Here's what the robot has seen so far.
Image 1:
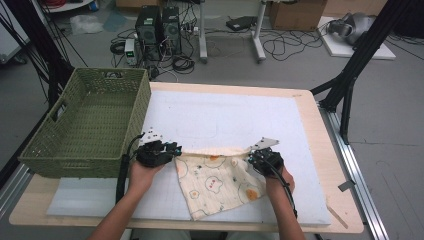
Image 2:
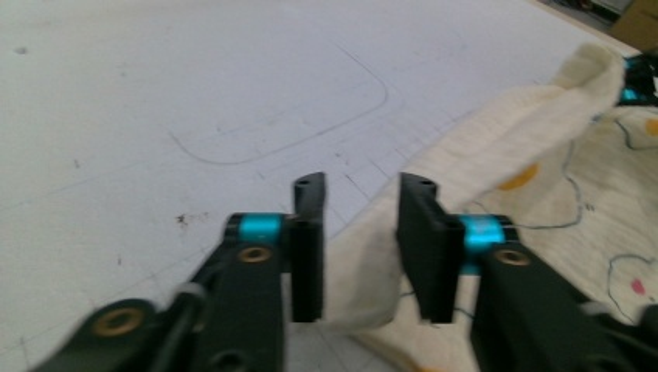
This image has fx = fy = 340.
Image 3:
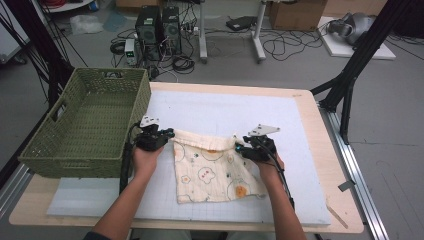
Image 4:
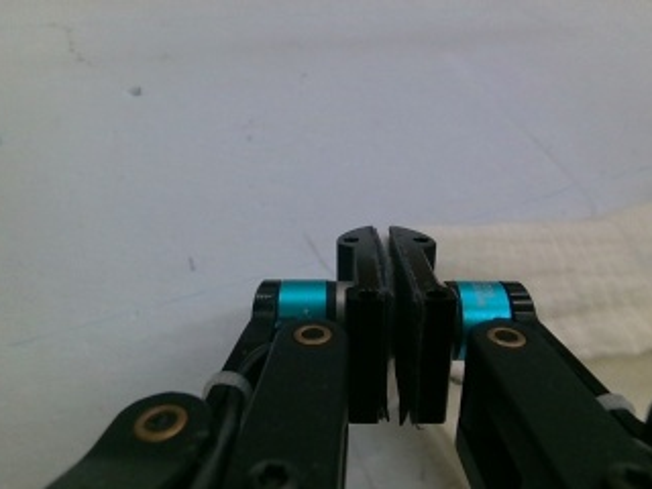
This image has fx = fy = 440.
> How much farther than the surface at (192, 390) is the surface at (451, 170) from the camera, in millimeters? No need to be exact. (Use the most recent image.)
82 mm
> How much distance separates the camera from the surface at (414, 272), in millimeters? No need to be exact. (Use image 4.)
88 mm
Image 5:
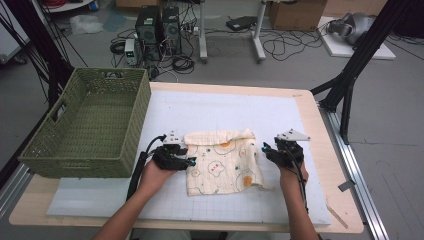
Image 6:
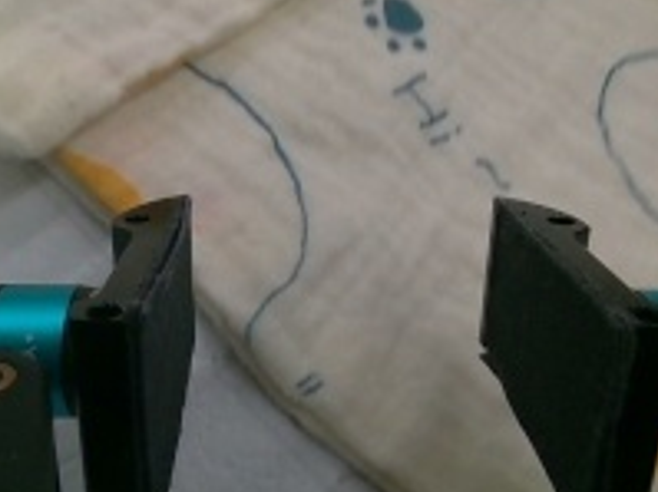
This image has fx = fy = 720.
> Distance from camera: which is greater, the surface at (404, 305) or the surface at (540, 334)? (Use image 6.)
the surface at (404, 305)
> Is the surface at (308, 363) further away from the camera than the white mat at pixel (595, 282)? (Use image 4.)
no
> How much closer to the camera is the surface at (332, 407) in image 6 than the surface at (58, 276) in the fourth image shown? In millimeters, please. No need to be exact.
29 mm
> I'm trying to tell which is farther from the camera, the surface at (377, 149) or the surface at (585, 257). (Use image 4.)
the surface at (377, 149)
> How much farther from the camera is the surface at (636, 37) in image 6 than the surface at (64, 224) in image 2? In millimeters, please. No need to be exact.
31 mm
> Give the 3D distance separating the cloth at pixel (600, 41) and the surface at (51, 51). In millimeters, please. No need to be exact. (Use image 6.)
117 mm
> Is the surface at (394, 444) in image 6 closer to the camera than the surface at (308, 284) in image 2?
no
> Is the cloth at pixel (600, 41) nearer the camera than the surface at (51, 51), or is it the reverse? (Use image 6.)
the surface at (51, 51)
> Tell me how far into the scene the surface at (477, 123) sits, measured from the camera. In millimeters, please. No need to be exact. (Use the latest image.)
145 mm
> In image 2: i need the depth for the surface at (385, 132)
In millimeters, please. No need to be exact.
208 mm
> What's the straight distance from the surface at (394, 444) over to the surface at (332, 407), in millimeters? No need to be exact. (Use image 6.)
11 mm
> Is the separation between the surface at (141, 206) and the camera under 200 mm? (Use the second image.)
yes
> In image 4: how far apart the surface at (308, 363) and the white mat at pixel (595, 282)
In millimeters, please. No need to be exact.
153 mm
